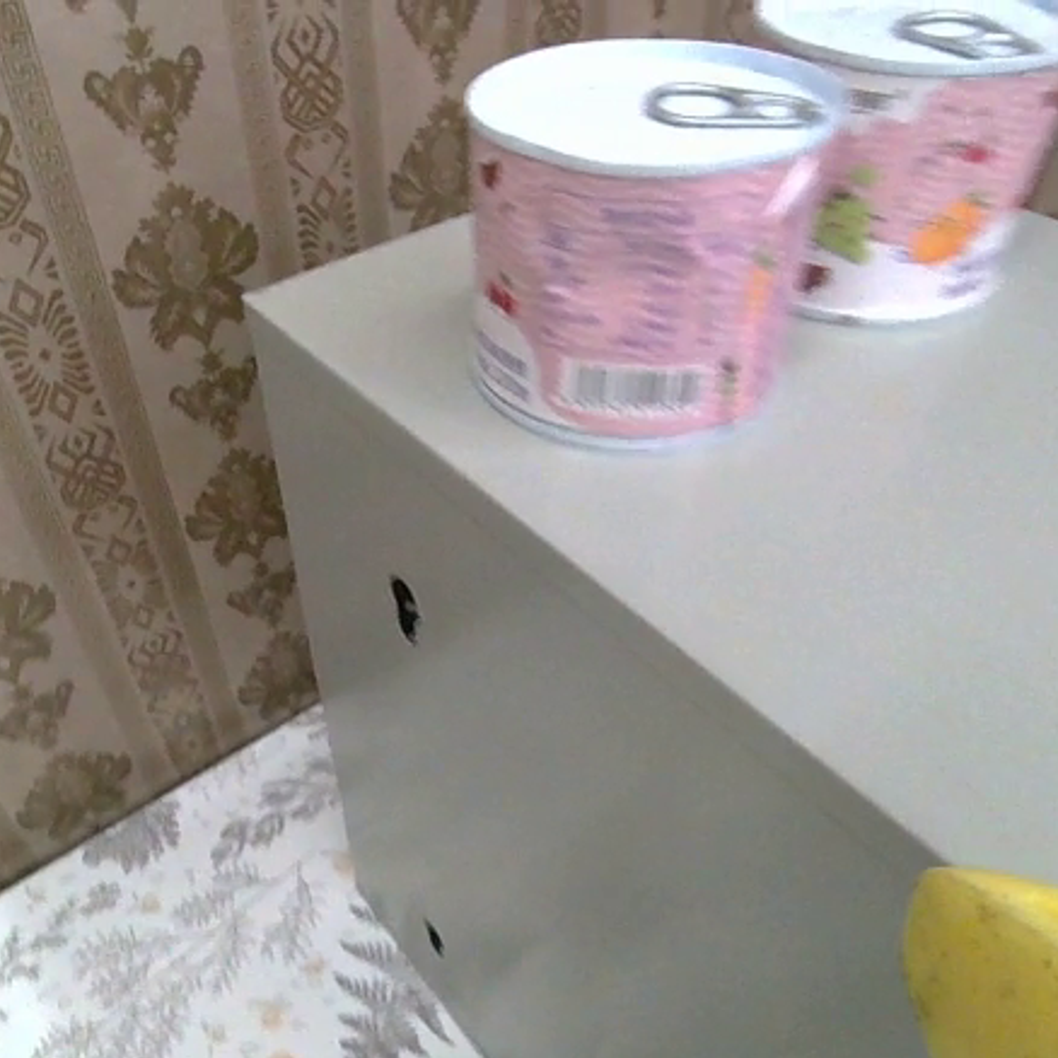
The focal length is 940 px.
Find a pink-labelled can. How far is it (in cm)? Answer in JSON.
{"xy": [643, 170], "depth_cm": 16.8}
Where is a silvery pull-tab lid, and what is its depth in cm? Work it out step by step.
Location: (687, 107)
Edge pixels: (645, 103), (822, 108)
Span in pixels = sqrt((822 - 645)^2 + (108 - 103)^2) = 177 px
Physical span ≈ 3.4 cm
Distance from the camera = focal length * physical span / span in pixels = 940 * 3.4 / 177 = 18.1 cm
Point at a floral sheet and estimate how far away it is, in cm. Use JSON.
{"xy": [194, 991], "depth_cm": 47.7}
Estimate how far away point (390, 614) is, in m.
0.279
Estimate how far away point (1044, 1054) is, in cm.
7.4
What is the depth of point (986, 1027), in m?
0.081
